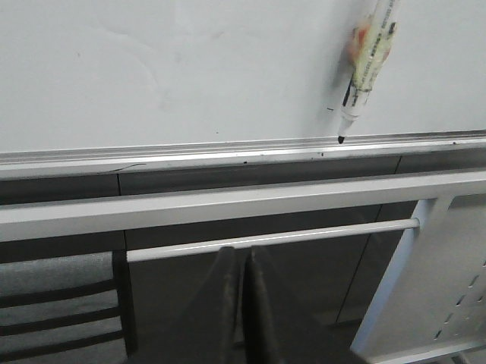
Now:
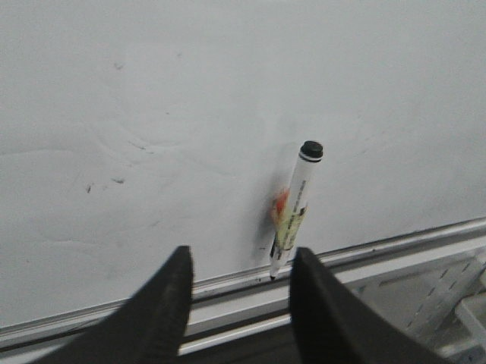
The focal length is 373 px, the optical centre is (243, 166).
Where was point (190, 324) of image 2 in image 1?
[241, 201]
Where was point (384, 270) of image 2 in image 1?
[461, 179]
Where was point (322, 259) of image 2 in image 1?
[394, 143]
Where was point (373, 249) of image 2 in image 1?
[454, 143]
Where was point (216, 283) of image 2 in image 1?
[275, 148]
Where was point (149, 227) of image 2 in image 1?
[212, 38]
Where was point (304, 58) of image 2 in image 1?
out of view
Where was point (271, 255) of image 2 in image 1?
[343, 105]
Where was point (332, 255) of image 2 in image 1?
[406, 141]
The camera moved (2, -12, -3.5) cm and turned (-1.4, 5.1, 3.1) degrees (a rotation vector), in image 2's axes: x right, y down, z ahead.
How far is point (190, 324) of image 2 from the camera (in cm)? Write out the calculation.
In image 1: (241, 201)
Lens distortion: small
Corrected for the turn = (241, 201) rotated by (1.4, -5.1, -3.1) degrees = (209, 193)
Parallax in y = 193 - 324 = -131 px
Pixels from centre = 193 - 166 = 27 px
Depth = (focal length * move down - pixels from centre * move ahead) / parallax = (373 * (-12) - 27 * (-3.5)) / (-131) = (-4476 - (-94.5)) / (-131) = -4381.5 / (-131) = 33.4 cm
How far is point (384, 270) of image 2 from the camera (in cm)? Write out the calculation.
In image 1: (461, 179)
Lens distortion: small
Corrected for the turn = (461, 179) rotated by (1.4, -5.1, -3.1) degrees = (419, 159)
Parallax in y = 159 - 270 = -111 px
Pixels from centre = 159 - 166 = -7 px
Depth = (focal length * move down - pixels from centre * move ahead) / parallax = (373 * (-12) - (-7) * (-3.5)) / (-111) = (-4476 - 24.5) / (-111) = -4500.5 / (-111) = 40.5 cm
